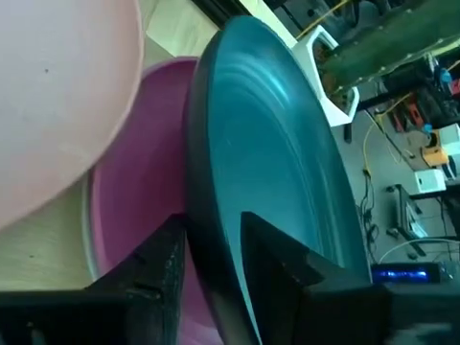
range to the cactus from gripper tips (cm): 38.9
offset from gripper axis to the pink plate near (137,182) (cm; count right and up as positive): [-3.3, 0.0]
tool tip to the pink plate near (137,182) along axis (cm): 3.9
